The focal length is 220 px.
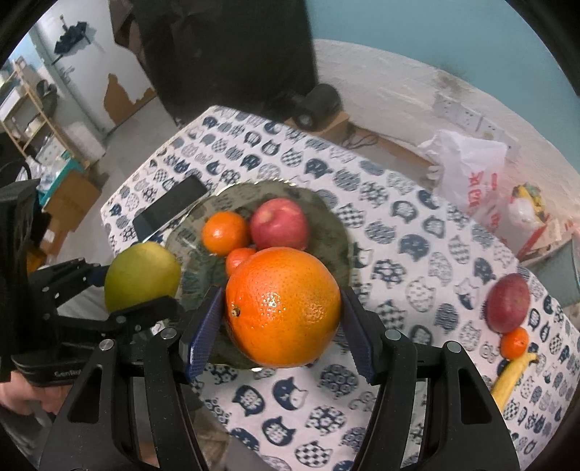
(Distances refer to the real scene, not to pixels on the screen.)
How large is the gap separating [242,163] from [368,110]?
66.5 cm

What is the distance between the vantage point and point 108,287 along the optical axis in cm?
13.3

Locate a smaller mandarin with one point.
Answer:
[239, 259]

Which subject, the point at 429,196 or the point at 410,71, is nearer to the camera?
the point at 429,196

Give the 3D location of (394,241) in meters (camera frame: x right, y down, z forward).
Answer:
(0.145, 0.008, 0.259)

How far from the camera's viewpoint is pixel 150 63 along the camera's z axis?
1.641 feet

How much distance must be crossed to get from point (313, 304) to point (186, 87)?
2.551 feet

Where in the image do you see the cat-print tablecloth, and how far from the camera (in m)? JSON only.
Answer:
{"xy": [399, 225], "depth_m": 0.268}

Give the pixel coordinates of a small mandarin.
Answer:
[515, 342]

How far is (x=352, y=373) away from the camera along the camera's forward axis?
0.192 meters

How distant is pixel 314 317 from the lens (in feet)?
0.302

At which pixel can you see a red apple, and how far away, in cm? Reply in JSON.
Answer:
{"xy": [279, 223], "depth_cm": 25.3}

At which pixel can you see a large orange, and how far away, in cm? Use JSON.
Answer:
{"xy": [283, 308], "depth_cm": 9.1}

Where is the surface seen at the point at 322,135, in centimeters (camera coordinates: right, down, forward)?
(15.9, -37.8, 78.1)

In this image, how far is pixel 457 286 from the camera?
213 millimetres

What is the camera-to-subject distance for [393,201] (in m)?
0.286

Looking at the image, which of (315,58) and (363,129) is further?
(363,129)

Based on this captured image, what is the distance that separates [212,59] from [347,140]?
2.102 feet

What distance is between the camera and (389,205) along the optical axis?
287mm

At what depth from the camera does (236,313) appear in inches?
3.81

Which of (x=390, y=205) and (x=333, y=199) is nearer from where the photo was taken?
(x=390, y=205)

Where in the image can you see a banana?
[513, 377]

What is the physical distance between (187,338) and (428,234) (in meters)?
0.284
